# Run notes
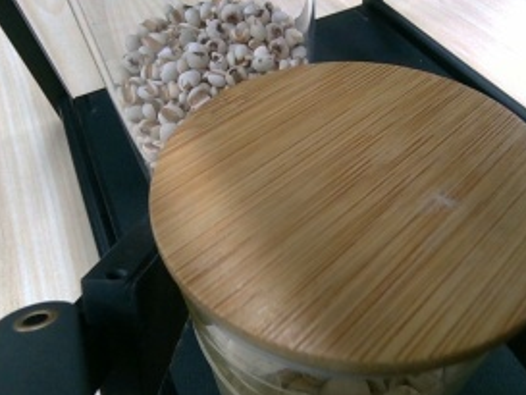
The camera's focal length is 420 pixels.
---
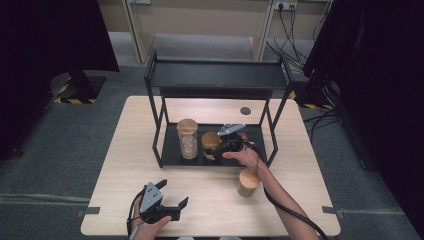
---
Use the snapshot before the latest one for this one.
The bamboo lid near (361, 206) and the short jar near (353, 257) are 1cm apart.
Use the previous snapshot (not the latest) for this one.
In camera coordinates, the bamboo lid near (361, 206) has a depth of 7cm.
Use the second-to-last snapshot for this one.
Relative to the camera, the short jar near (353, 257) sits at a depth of 6cm.
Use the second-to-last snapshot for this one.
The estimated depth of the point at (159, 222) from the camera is 7cm.
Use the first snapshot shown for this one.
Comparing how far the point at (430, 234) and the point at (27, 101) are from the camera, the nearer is the point at (430, 234).
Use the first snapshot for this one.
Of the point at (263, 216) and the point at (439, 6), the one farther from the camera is the point at (439, 6).
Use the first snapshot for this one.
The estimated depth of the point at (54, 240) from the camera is 23cm.
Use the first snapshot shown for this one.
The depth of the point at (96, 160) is 25cm.
